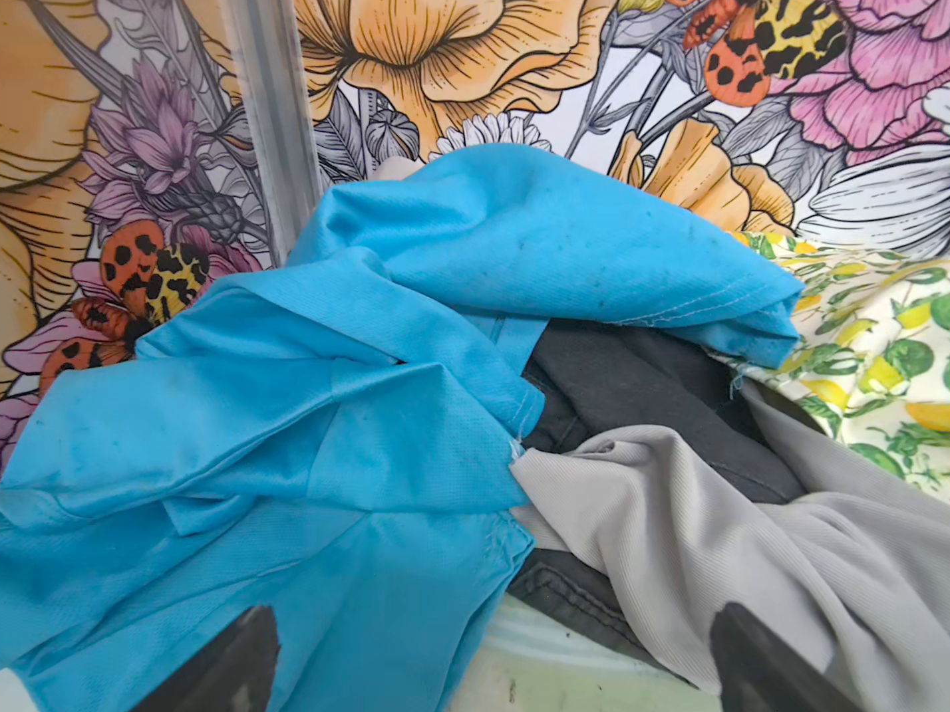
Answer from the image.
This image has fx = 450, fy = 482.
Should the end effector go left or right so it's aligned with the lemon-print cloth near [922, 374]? right
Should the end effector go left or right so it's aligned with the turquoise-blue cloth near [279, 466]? left
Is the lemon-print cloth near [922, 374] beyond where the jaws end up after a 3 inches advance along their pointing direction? yes
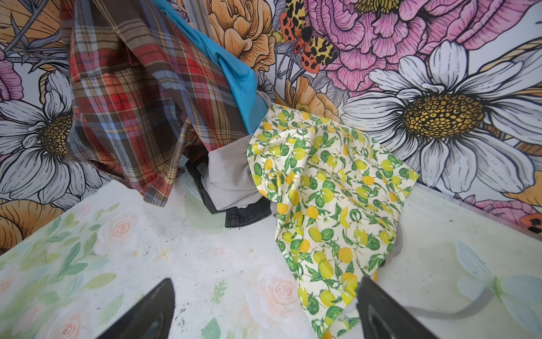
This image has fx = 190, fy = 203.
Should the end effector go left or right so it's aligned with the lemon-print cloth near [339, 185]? right
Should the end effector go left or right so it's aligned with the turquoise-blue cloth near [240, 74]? left
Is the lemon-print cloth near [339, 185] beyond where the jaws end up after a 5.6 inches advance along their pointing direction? yes
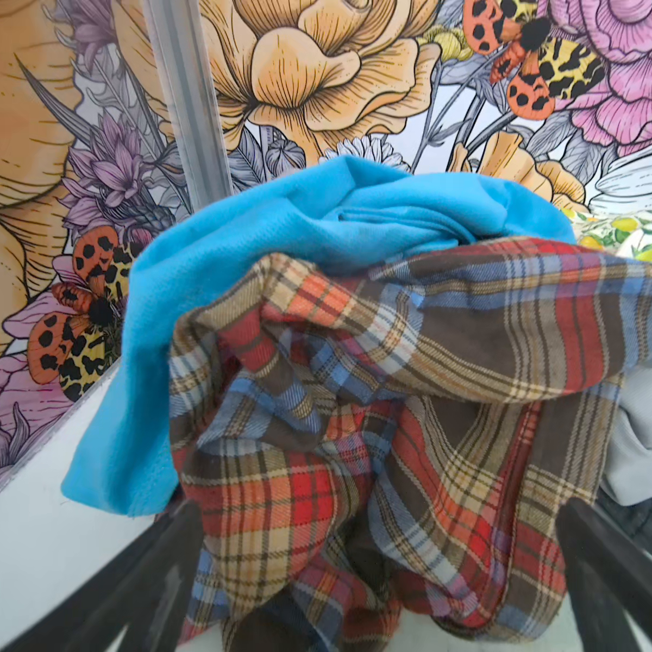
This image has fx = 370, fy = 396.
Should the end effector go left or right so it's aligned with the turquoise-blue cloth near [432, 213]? right
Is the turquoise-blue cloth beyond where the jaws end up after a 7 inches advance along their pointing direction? no
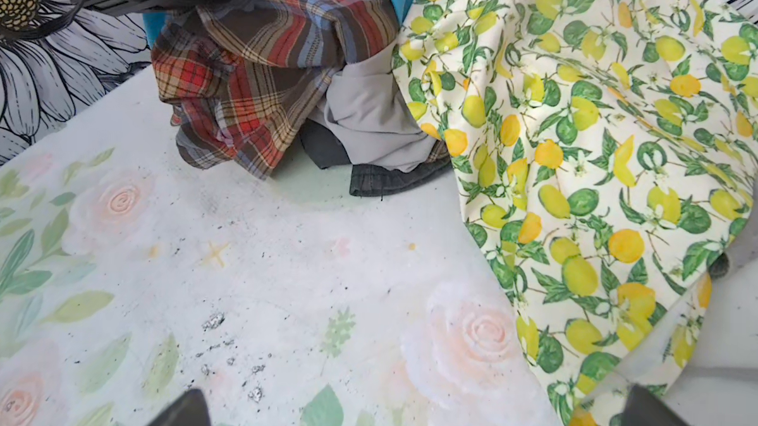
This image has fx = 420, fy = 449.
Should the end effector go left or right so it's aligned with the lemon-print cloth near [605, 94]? right
